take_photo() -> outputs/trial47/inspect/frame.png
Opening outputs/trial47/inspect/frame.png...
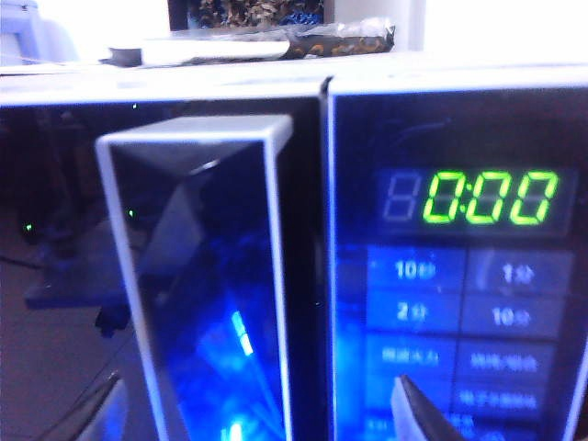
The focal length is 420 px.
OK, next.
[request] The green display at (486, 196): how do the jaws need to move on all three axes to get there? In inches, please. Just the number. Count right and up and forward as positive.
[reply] (2.3, 1.1, 1.5)
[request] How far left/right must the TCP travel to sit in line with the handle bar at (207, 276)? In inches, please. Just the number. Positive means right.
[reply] -0.5
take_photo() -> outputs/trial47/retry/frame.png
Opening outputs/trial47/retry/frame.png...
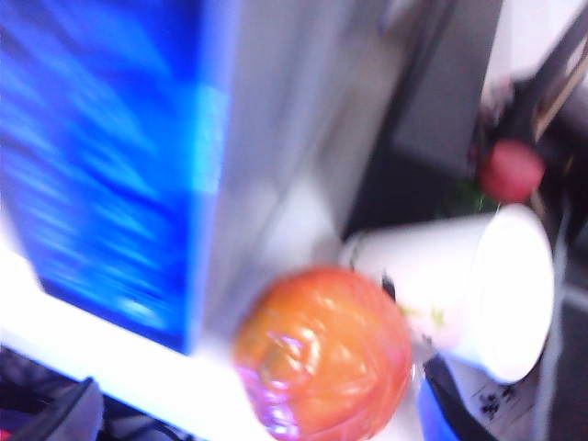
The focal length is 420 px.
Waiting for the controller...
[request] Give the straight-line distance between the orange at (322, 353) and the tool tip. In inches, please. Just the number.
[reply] 2.5
